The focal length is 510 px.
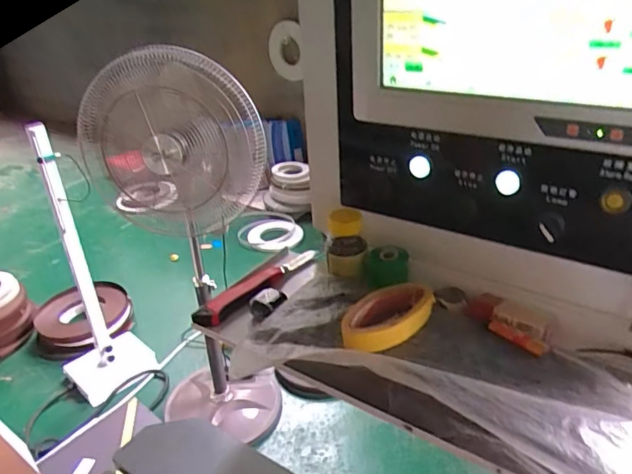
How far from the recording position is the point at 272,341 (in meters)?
0.576

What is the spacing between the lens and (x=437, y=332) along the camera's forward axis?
0.567 meters

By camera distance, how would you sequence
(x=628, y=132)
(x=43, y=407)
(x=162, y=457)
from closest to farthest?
(x=628, y=132) < (x=162, y=457) < (x=43, y=407)

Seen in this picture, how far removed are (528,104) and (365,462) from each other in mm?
1415

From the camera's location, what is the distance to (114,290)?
222.3cm

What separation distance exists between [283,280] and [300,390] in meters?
1.265

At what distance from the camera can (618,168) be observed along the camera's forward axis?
0.520m

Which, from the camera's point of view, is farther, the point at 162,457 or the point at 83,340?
the point at 83,340

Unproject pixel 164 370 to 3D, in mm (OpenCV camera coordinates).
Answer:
(-604, 531, 2039)

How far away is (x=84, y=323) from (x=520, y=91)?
6.330ft

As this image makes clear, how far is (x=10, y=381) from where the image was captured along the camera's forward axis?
193.2 cm

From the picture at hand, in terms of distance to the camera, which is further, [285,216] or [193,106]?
[285,216]

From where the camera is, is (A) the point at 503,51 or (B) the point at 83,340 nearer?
(A) the point at 503,51

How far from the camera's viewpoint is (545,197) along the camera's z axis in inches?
22.64

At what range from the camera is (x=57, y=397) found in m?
1.874

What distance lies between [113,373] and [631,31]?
1.945 meters

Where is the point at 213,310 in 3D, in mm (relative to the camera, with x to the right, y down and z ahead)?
(-131, 94, 658)

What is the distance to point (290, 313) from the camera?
623 millimetres

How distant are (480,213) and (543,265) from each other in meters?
0.097

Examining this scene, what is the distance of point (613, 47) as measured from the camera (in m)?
0.480

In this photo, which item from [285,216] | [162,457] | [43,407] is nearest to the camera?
[162,457]

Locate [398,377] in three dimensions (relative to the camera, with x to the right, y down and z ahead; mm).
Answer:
(77, 132, 480)

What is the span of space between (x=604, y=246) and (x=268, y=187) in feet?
7.465
